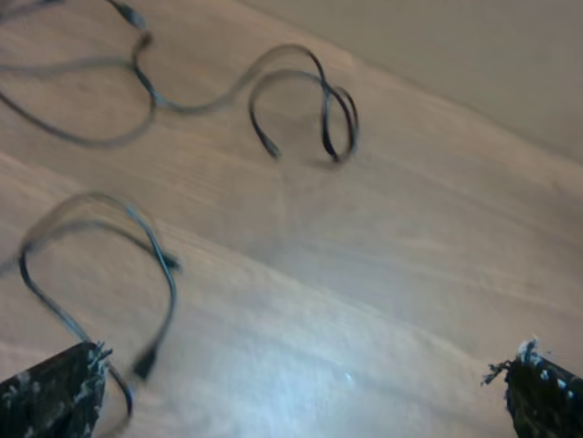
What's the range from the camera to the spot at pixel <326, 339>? Roughly 17.9 inches from the viewpoint.
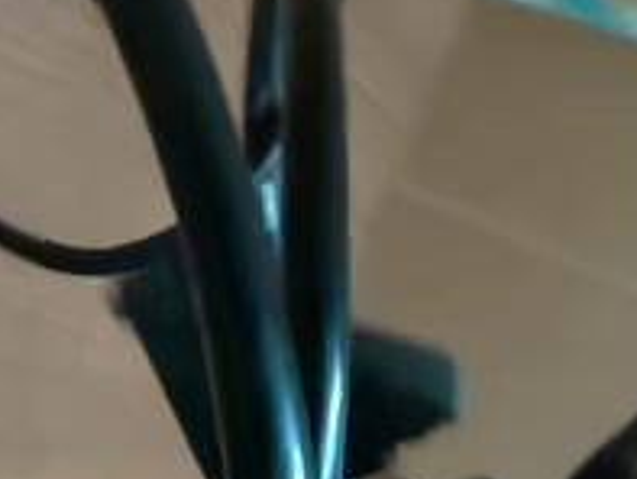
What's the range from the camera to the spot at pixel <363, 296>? Roughly 41.2 inches from the viewpoint.
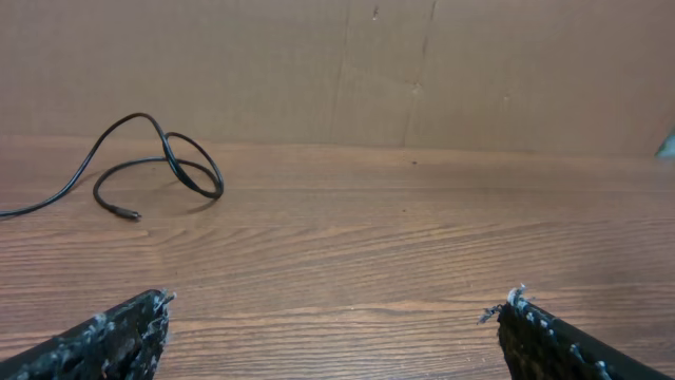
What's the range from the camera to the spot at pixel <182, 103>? Roughly 21.9 inches from the viewpoint.
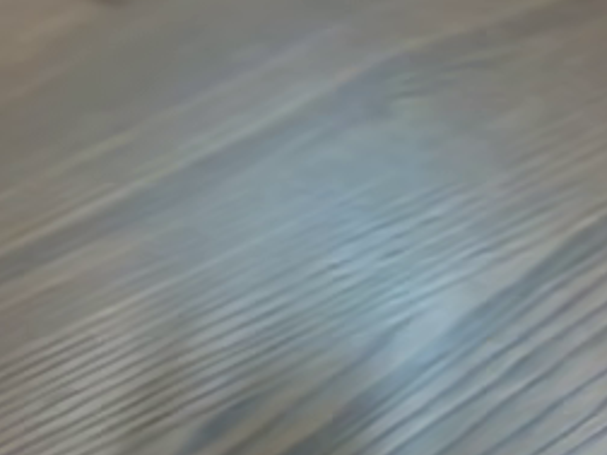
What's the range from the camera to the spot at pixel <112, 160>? Roughly 13.1 inches from the viewpoint.
